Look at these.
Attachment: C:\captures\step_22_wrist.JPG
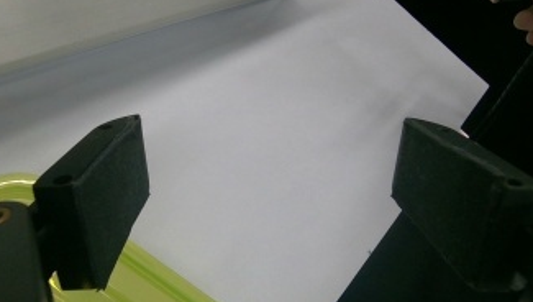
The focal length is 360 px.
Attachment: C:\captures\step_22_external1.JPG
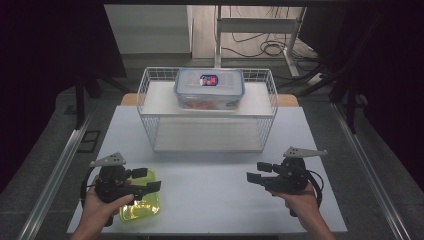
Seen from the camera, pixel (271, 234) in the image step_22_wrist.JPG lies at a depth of 10.5 in.
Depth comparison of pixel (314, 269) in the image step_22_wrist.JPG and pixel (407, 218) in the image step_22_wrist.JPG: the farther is pixel (407, 218) in the image step_22_wrist.JPG.
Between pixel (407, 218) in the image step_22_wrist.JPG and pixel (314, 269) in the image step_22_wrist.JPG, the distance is 4.8 in.
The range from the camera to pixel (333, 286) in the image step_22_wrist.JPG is 10.5 in.
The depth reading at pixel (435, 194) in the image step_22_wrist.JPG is 3.7 in.
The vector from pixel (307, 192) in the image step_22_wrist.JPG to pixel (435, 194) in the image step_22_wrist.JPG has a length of 8.3 in.
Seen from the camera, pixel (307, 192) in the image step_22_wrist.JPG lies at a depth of 11.9 in.
